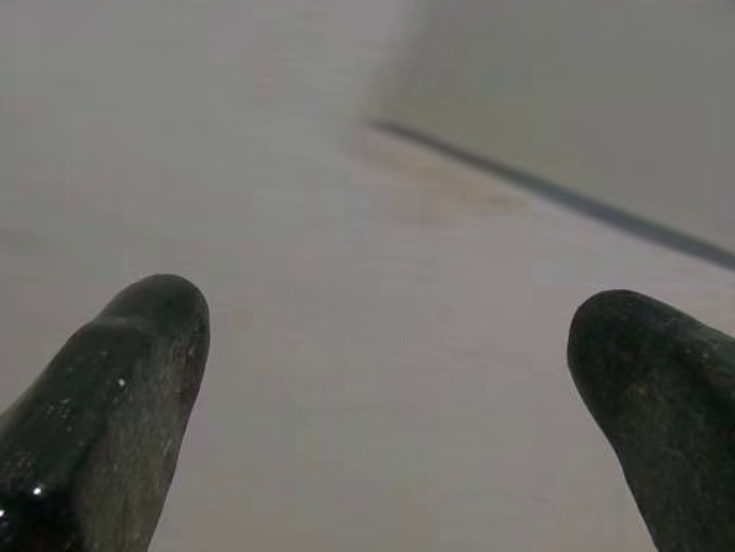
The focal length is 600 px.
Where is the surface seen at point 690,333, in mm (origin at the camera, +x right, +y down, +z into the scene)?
(43, 8, 80)

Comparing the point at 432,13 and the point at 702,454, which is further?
the point at 432,13

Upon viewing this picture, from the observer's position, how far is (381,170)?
353 mm

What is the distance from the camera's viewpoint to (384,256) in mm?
378

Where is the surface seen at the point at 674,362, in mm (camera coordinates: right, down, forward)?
(40, 11, 78)

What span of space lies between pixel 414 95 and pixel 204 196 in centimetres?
14.6

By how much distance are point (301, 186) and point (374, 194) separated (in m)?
0.045

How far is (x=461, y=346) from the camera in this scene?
0.402 meters

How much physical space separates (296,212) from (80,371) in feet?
1.007

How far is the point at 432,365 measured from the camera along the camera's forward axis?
411mm

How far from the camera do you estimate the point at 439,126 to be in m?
0.337

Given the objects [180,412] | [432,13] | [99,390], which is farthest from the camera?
[432,13]

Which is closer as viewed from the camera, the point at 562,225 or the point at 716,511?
the point at 716,511

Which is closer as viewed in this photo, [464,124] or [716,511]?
[716,511]

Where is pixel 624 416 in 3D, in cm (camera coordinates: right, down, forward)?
(3.8, 2.0, 8.8)

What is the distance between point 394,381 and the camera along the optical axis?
16.54 inches

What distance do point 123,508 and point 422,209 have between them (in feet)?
1.006

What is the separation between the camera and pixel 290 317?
1.330 feet

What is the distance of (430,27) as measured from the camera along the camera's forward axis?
0.314 meters

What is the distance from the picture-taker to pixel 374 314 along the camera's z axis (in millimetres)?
399

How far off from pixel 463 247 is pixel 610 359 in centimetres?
28.1

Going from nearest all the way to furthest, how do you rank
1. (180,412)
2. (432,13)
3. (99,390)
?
(99,390)
(180,412)
(432,13)

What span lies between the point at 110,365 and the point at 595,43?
313 millimetres
